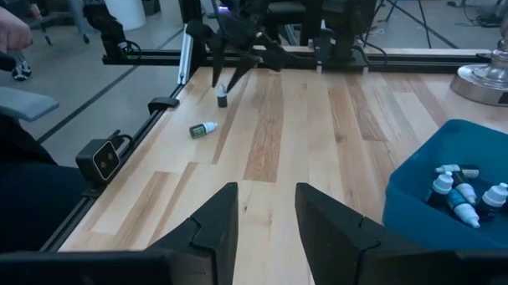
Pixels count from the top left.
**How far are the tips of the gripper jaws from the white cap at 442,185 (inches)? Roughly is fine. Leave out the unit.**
12

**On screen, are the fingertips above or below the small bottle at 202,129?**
below

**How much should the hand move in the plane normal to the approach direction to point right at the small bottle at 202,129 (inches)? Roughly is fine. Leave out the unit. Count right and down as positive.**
-3, 3

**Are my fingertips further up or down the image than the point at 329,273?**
up

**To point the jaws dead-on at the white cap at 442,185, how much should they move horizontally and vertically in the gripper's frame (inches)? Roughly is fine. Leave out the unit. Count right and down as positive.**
9, 4

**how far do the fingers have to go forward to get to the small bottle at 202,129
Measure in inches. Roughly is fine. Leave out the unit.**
14

